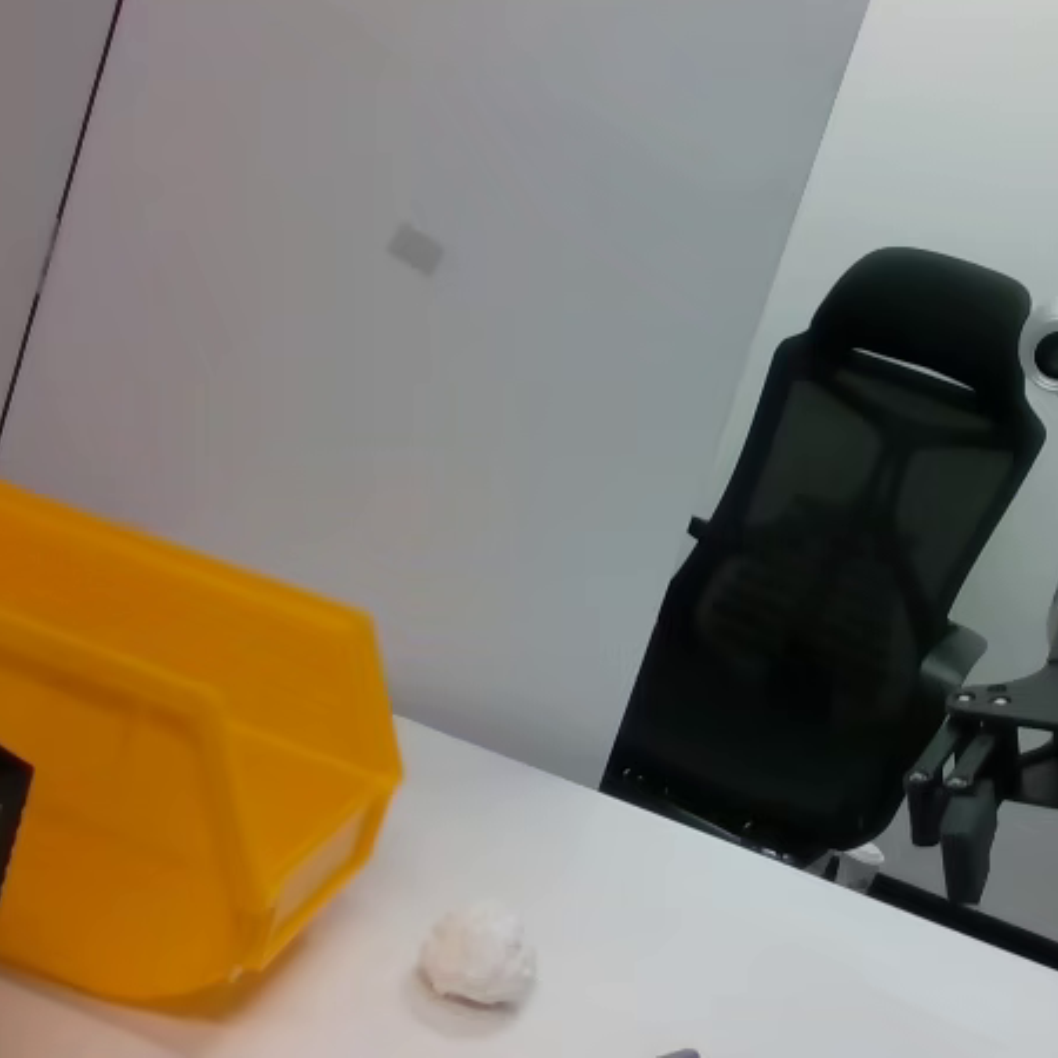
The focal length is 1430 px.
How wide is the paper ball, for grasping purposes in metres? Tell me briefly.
Close to 0.045 metres.

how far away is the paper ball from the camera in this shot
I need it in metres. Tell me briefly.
Estimated at 0.556 metres.

